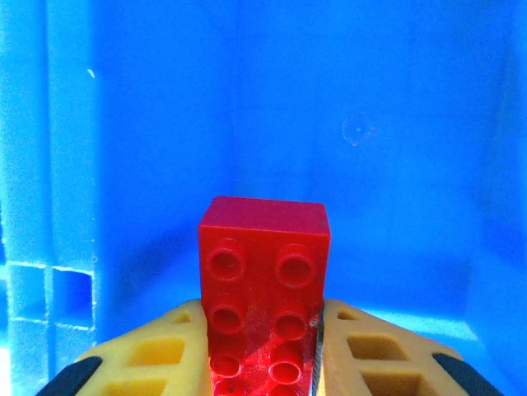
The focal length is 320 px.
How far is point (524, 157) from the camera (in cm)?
13.8
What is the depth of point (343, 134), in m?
0.160
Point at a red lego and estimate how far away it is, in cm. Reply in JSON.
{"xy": [264, 249], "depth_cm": 7.6}
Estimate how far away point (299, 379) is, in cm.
8.4
